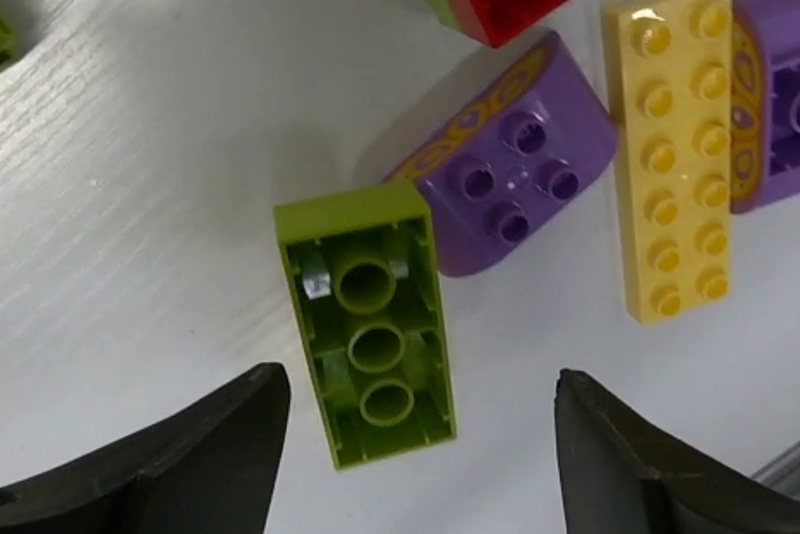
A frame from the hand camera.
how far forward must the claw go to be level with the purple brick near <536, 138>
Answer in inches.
2.0 in.

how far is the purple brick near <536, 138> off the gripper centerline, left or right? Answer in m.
0.029 m to the right.

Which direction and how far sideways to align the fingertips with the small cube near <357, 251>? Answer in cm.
1.1 cm to the left.

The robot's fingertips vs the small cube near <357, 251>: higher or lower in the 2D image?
Lower.

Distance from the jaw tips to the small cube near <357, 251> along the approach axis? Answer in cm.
1.7 cm.

